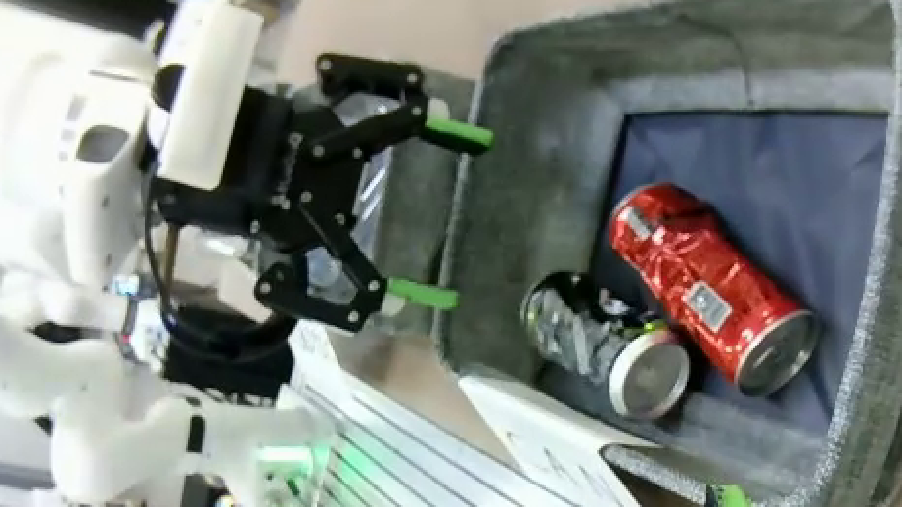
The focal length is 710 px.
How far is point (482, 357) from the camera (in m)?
0.472
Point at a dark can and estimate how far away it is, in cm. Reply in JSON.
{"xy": [611, 343], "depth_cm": 38.2}
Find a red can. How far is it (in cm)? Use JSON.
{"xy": [754, 333], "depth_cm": 30.6}
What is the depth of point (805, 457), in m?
0.316
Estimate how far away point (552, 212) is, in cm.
47.0
